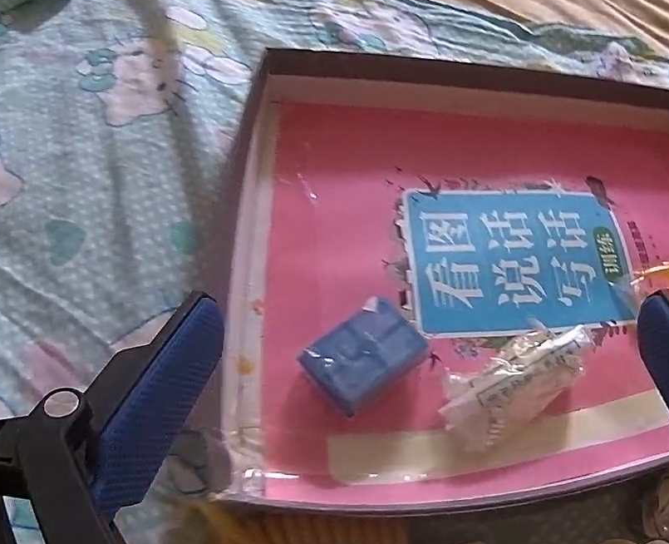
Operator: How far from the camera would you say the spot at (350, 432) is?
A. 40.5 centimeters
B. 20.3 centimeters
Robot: B.
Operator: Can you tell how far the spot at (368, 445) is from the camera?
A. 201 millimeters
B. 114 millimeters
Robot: A.
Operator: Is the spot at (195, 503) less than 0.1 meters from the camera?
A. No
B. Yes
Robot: A.
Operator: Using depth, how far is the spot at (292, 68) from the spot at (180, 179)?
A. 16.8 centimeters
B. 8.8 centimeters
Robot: B.
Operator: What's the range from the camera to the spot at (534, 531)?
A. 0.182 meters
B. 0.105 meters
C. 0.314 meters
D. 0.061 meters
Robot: A.
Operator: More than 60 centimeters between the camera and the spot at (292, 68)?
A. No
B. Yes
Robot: A.
